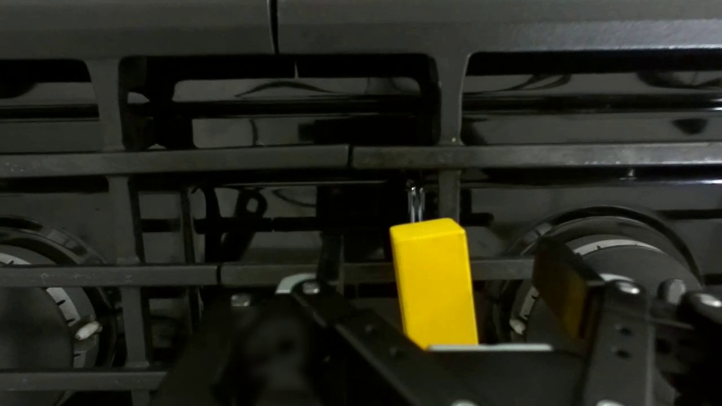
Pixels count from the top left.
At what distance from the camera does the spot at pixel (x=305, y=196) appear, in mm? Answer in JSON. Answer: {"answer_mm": 224}
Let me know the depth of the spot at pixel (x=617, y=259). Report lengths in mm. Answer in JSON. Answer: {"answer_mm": 215}
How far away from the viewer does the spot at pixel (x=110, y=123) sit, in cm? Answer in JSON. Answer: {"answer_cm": 18.4}
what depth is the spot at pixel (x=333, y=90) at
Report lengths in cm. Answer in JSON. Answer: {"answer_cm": 21.4}
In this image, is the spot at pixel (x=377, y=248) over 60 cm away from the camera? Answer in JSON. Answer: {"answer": false}
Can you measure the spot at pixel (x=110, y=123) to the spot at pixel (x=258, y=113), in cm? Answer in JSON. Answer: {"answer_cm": 6.7}
